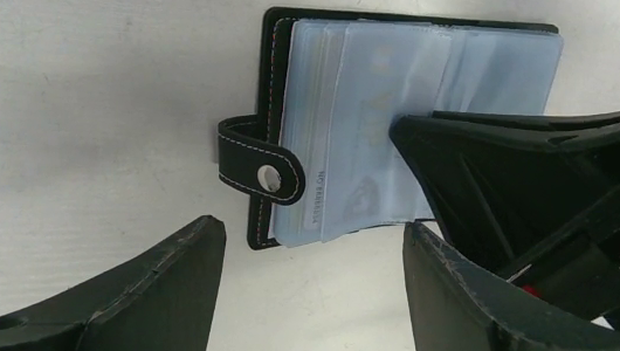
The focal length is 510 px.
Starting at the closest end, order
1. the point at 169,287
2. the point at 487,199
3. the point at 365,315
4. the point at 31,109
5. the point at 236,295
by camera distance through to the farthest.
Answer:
the point at 169,287, the point at 31,109, the point at 487,199, the point at 236,295, the point at 365,315

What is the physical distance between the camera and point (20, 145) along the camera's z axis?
0.547 ft

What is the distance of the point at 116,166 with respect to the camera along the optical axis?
0.604ft

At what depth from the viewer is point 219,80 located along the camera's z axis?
188 millimetres

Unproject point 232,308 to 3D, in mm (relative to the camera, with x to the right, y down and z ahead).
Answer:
(-36, 62, 239)

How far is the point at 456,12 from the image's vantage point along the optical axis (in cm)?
22.3

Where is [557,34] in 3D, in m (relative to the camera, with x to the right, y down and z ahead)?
(0.124, -0.070, 0.247)

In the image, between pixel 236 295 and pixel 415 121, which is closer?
pixel 415 121

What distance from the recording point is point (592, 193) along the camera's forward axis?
157mm

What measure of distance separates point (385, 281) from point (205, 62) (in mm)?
161

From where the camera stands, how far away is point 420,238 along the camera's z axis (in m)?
0.124

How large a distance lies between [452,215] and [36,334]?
0.543 feet

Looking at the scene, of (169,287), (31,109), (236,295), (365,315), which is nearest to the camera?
(169,287)

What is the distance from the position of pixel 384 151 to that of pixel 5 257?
153mm

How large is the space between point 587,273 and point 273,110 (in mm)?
122

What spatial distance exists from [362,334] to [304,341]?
0.039m

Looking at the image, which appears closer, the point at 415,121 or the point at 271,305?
the point at 415,121

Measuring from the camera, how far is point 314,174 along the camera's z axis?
215mm

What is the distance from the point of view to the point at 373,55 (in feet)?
0.667

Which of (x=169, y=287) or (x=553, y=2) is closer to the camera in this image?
(x=169, y=287)

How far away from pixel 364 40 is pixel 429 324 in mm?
125

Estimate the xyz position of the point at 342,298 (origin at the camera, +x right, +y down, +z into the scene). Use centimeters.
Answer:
(1.8, 6.6, 27.1)

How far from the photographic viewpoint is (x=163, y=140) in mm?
188
